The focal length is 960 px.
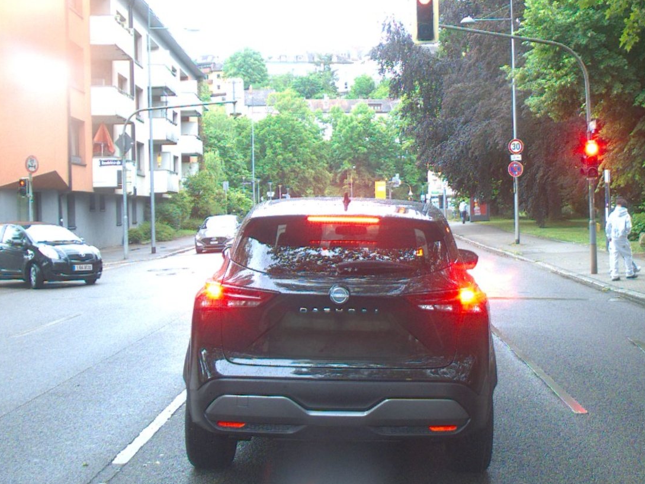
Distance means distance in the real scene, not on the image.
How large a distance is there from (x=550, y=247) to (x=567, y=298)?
1749 cm

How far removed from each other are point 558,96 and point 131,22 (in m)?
24.7

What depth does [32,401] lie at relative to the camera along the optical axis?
819 cm

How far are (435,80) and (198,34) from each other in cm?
2657

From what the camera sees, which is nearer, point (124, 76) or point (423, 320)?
point (423, 320)

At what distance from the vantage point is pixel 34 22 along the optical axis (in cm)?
3385

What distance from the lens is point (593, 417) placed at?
7.28 m

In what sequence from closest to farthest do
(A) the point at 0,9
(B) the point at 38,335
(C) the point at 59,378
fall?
(C) the point at 59,378 < (B) the point at 38,335 < (A) the point at 0,9

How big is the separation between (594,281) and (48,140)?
68.0 ft

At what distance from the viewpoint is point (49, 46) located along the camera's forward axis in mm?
33861

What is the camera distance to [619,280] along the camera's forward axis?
66.7ft

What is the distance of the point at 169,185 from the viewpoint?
175 ft

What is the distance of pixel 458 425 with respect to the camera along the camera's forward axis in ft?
16.5

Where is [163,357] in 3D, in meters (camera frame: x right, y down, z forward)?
(-1.69, 1.17, 10.38)

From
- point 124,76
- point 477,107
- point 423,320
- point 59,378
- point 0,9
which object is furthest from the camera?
point 477,107

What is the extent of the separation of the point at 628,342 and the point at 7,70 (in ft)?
90.5

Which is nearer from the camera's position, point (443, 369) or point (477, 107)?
point (443, 369)

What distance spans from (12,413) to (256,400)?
3.38 meters

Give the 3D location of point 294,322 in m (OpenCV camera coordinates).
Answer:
(-0.15, 0.41, 5.16)

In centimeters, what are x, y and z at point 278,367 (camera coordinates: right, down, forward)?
(-23, 63, 513)

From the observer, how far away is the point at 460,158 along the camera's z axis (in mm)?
54705

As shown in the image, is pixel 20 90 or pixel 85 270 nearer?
pixel 85 270

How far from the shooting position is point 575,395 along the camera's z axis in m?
8.10
